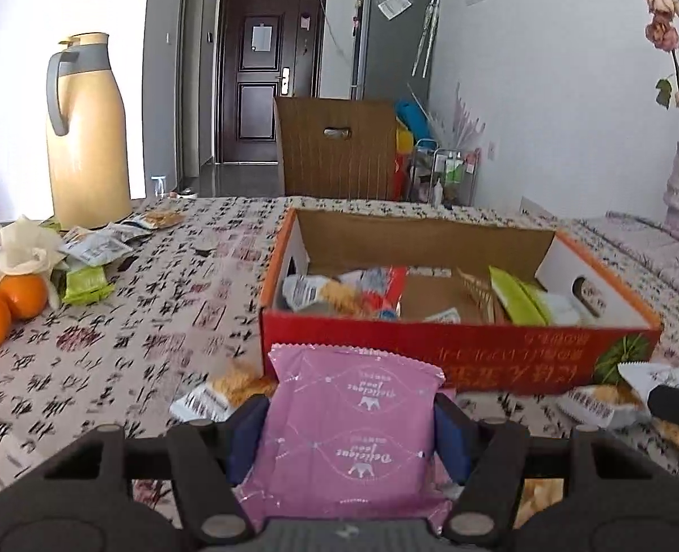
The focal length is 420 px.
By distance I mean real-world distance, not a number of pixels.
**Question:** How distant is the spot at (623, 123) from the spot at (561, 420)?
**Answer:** 116.2 cm.

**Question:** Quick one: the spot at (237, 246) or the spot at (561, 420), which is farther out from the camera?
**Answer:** The spot at (237, 246).

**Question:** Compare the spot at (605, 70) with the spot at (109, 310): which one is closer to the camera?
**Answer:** The spot at (109, 310).

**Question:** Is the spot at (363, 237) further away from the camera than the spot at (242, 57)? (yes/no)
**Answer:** No.

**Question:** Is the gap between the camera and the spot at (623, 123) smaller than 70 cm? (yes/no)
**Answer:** No.

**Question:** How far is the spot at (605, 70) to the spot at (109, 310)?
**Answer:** 147.2 cm.

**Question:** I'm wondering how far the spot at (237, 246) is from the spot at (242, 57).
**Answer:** 448.9 cm.

